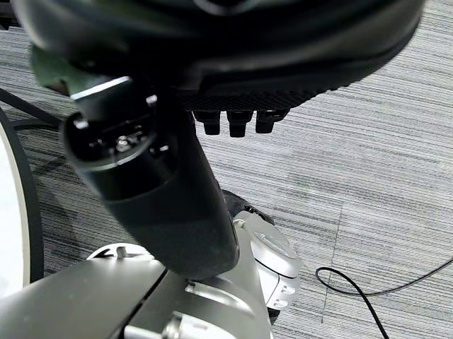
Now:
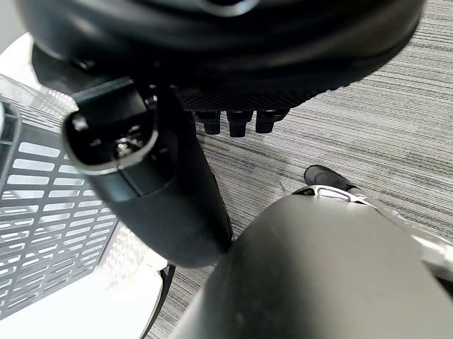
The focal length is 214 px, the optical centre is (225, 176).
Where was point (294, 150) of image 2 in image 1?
hidden
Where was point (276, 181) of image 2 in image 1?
hidden
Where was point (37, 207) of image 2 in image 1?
out of view
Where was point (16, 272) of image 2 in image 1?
out of view
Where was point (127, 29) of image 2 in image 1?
on the gripper
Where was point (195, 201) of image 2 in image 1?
on the gripper
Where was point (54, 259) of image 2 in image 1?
out of view
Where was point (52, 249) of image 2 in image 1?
out of view
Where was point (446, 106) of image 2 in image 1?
[312, 135]
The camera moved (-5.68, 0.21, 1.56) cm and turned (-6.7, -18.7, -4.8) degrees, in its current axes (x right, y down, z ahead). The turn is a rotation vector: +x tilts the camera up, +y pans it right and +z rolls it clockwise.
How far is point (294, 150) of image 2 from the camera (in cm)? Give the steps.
Same point in image 1: hidden, so can't triangulate
Depth ≈ 66.5 cm
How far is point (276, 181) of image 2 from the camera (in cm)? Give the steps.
Same point in image 1: hidden, so can't triangulate
Depth ≈ 68.2 cm
